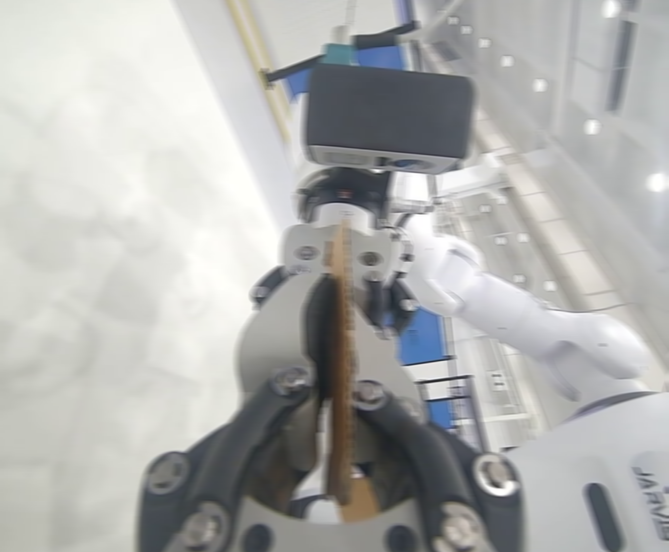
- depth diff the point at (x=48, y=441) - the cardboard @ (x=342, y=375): 9.8 centimetres
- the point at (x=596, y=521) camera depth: 33.0 centimetres
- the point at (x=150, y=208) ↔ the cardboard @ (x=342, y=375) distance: 32.0 centimetres
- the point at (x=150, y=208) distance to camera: 34.0 centimetres
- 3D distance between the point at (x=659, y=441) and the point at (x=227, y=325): 52.8 centimetres
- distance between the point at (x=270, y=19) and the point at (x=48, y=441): 304.8 centimetres
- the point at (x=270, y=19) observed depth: 251.7 centimetres
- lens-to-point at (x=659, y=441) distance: 34.1 centimetres
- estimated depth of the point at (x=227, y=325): 44.2 centimetres
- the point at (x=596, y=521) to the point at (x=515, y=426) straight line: 501.5 centimetres
